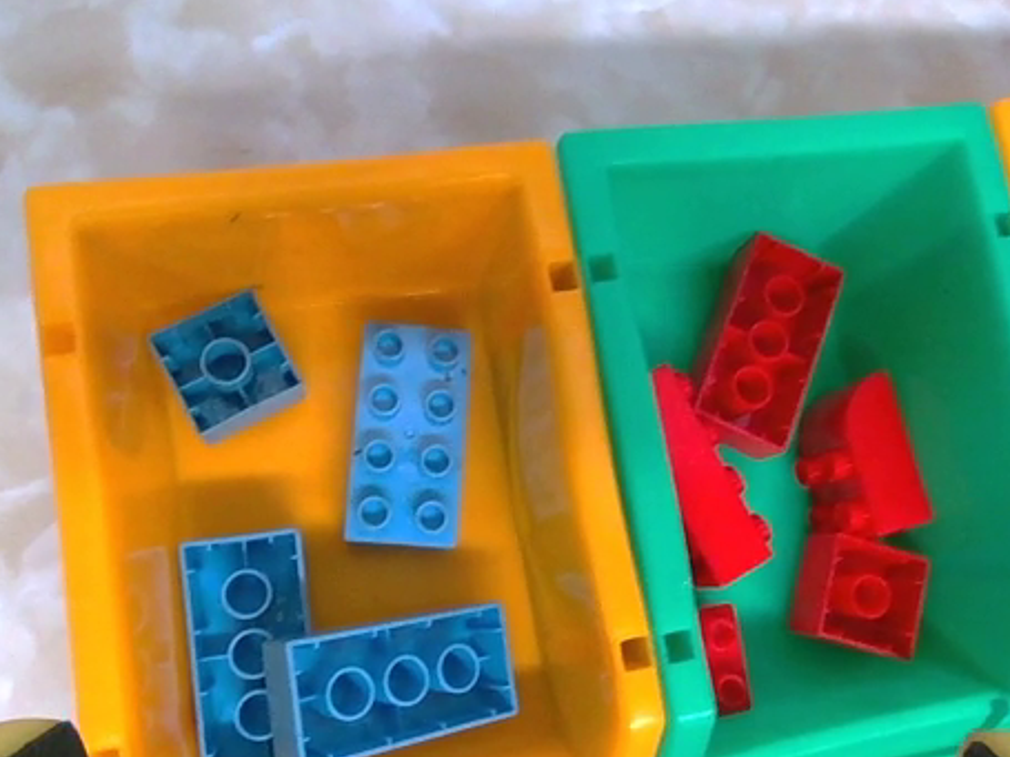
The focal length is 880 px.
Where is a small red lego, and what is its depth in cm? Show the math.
Pixel: (857, 465)
Edge pixels: (833, 393), (877, 535)
Span in the image = √((877 - 833)² + (535 - 393)²) = 149 px
Real span ≈ 4.6 cm
Distance from the camera = focal length × real span / span in the image = 880 × 4.6 / 149 = 27.2 cm
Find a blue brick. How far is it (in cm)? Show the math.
Pixel: (225, 360)
Edge pixels: (202, 314), (256, 422)
Span in the image = √((256 - 202)² + (422 - 314)²) = 121 px
Real span ≈ 3.4 cm
Distance from the camera = focal length × real span / span in the image = 880 × 3.4 / 121 = 24.7 cm
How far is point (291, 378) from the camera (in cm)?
25.0
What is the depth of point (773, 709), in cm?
25.3
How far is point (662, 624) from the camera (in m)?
0.196
